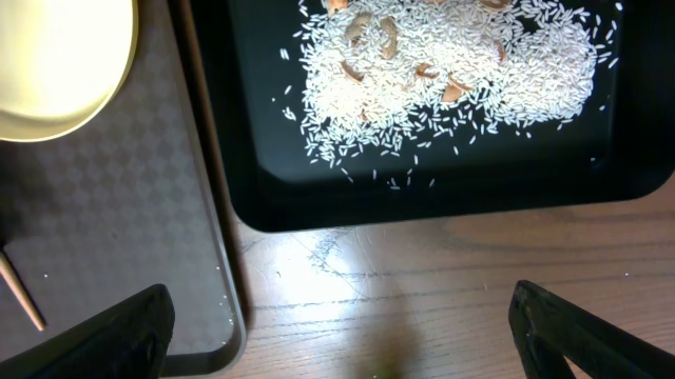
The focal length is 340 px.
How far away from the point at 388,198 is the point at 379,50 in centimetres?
10.3

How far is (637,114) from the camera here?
21.7 centimetres

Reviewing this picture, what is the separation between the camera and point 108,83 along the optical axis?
0.803 feet

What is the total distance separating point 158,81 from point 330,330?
238 millimetres

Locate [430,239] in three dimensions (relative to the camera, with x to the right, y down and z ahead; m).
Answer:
(0.075, 0.040, 0.265)

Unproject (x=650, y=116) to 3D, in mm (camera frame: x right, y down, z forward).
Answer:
(196, -45, 211)

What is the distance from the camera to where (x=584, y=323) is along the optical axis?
2.71 inches

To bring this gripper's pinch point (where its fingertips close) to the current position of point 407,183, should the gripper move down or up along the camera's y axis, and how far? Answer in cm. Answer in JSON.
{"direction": "up", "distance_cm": 3.8}

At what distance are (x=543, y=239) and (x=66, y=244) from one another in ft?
1.260

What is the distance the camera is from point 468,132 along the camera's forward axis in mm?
239

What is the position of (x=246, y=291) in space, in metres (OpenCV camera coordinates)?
(-0.074, 0.087, 0.287)

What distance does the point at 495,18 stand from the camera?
0.216 metres

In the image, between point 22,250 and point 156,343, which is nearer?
point 156,343

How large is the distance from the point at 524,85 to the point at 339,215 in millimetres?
153

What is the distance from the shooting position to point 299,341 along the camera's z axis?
297 millimetres

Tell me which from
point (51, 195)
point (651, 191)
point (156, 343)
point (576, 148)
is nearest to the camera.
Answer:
point (156, 343)

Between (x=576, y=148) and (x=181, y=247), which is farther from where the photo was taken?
(x=181, y=247)

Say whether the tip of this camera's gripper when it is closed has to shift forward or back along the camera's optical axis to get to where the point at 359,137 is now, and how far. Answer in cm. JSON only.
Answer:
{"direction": "forward", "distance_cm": 14.9}

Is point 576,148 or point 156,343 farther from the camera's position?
point 576,148

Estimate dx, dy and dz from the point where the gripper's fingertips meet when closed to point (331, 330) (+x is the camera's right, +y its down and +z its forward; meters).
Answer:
(-0.002, 0.087, 0.197)

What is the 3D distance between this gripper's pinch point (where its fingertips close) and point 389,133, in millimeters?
169

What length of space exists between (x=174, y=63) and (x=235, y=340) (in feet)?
0.744

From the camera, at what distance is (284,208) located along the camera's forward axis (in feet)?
0.841

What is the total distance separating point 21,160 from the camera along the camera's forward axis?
26.4 centimetres

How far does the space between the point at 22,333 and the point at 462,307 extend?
39.1 cm

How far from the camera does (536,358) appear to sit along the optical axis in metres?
0.084

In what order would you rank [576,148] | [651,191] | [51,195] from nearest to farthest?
[651,191]
[576,148]
[51,195]
